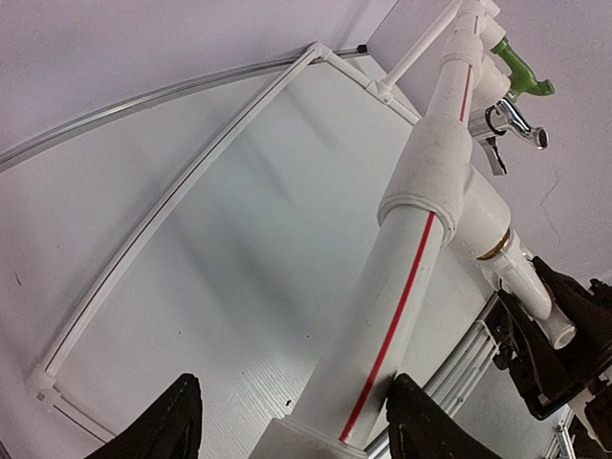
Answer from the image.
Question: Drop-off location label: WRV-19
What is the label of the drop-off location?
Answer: The drop-off location is labelled WRV-19.

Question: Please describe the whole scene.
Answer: A thick white pipe with a red stripe runs up through the view, with a green tap, a chrome tap and other fittings attached along its right side. Behind it are a pale panel, thinner white tubing and some silver metal rails. Dark gripper fingers show at the bottom, and another dark gripper-like device is at the right.

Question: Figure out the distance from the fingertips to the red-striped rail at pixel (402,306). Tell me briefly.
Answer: Straight-line range from the fingertips to the red-striped rail at pixel (402,306): 4.2 centimetres.

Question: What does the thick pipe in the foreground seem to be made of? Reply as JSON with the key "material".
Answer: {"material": "plastic"}

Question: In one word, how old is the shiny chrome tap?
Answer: Unknown

